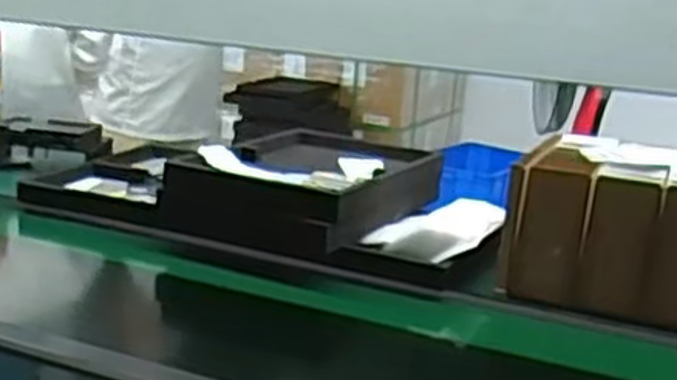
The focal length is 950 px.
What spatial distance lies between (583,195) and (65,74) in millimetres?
1446

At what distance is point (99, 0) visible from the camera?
416 millimetres

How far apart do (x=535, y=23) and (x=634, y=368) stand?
3.450 ft

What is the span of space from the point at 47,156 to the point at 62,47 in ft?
1.709

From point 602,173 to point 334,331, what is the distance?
17.82 inches

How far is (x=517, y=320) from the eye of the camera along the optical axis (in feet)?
4.355

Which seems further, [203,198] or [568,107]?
[568,107]

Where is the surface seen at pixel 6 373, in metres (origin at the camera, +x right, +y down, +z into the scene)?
(-0.721, 0.397, 2.003)

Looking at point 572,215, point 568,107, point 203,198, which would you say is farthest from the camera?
point 568,107

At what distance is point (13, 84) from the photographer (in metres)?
2.027

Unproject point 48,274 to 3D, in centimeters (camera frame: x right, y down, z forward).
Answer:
(-67.7, 19.6, 217.4)

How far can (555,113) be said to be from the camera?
229.2cm

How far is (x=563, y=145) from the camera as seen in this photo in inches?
55.33

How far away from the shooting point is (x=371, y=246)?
1402mm

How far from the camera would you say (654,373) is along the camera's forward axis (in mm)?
1285

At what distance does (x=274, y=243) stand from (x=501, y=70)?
103.3cm

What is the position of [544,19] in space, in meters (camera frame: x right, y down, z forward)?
(0.071, -0.059, 0.339)

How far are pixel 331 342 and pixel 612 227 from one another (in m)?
0.446

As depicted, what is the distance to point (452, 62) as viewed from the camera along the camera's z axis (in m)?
0.356

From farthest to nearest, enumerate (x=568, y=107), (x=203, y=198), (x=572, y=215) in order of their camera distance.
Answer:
1. (x=568, y=107)
2. (x=203, y=198)
3. (x=572, y=215)

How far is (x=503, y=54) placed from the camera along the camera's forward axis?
1.141 ft

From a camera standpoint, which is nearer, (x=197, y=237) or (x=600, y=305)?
(x=600, y=305)

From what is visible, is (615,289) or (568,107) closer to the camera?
(615,289)
